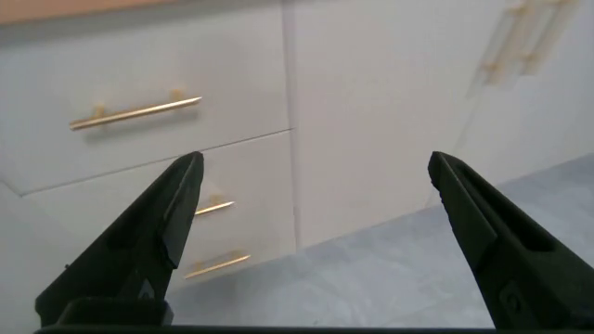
Can you tell how far the spot at column 399, row 105 is from the camera in millimeters? Digits only. -> 517
I'd like to know how much farther the spot at column 395, row 309 is than the spot at column 187, row 126 from where the camera is. (in millimeters) Digits only. -> 443
The spot at column 191, row 250 is how far from the camera in millimeters? Digits only. -> 615
